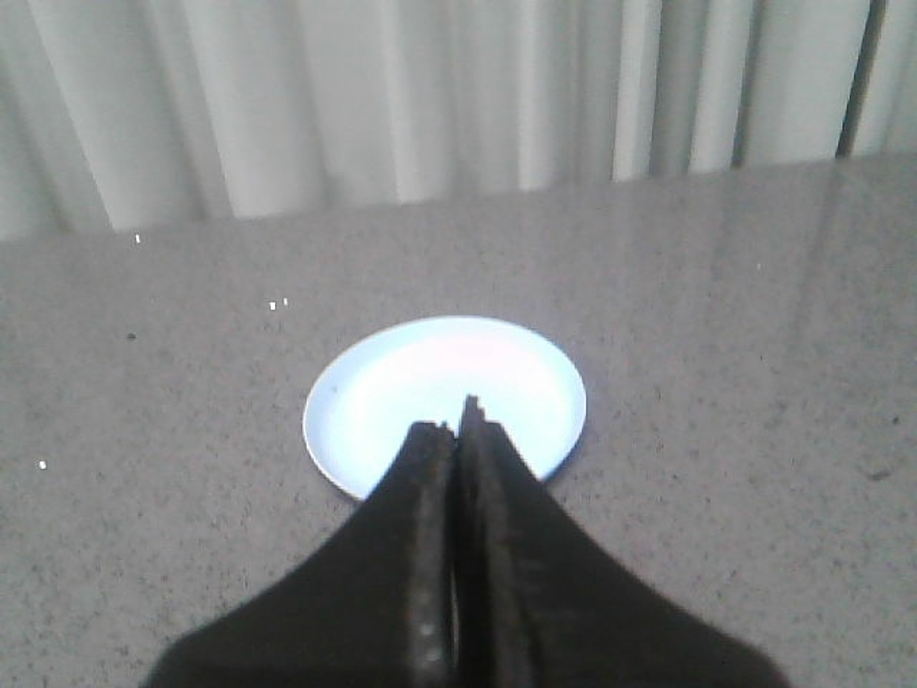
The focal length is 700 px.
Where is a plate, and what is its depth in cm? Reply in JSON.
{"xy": [411, 371], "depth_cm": 51.9}
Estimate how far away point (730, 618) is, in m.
0.346
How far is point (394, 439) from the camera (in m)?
0.463
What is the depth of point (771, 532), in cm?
38.2
